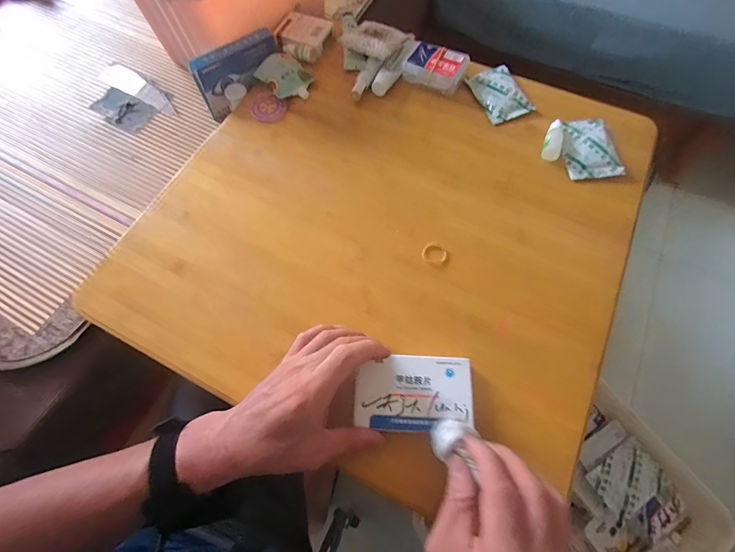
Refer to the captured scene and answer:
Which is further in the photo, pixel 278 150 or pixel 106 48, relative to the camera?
pixel 106 48

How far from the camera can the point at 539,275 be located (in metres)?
0.41

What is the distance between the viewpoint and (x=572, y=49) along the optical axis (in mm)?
910

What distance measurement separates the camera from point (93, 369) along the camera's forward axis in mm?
436

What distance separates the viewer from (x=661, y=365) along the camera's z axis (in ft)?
3.70

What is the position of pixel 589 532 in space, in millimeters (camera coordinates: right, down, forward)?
(312, 359, 497)

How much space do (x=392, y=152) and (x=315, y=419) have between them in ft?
1.17

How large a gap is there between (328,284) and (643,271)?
1019 millimetres

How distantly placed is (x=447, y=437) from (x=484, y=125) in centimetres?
41.9

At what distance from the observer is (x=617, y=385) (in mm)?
913

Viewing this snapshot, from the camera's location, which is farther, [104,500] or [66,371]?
[66,371]

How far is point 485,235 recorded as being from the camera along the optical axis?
0.44 metres

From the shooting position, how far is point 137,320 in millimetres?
407

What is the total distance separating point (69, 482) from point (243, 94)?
52.8 cm

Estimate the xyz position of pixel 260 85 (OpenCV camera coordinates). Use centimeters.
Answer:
(-16.4, -29.1, 54.2)

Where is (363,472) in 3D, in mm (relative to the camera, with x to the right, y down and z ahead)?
(-4, 186, 336)

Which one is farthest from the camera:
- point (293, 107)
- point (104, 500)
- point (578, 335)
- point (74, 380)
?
point (293, 107)

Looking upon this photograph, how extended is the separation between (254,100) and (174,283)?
0.978 feet

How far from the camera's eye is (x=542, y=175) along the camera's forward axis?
475mm

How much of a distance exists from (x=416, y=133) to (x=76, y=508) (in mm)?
529

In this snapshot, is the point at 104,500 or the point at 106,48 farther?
the point at 106,48

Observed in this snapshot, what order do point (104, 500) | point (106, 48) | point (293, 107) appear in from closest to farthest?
point (104, 500)
point (293, 107)
point (106, 48)

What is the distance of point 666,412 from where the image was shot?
104.9cm
